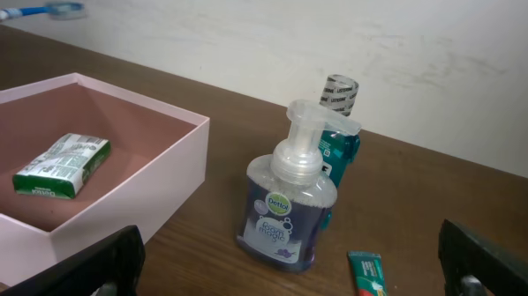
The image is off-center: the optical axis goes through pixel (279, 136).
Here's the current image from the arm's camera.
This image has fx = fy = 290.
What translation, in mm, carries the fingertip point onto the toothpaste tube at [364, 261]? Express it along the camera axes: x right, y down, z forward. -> [88, 96, 204]
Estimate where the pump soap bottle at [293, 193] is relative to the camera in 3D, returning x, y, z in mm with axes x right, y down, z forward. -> [11, 47, 236]
